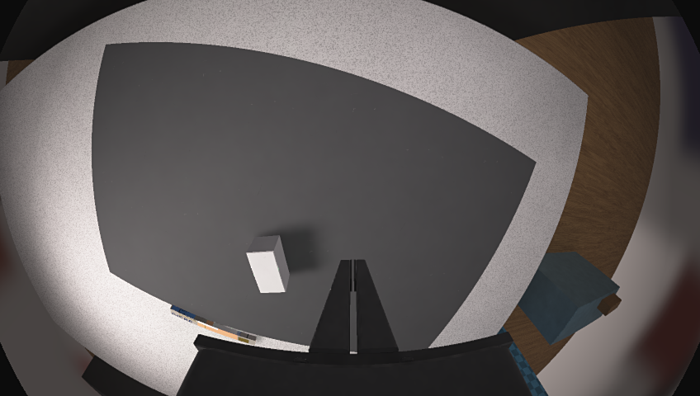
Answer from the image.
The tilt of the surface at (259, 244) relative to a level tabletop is 90 deg.
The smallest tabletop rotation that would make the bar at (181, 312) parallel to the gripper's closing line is 21 deg.
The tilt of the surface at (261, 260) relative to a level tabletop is 0 deg.
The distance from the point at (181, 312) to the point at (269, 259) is 26.1 centimetres.
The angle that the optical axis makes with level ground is 69 deg.
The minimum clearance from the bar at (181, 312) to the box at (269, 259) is 15.7 centimetres.
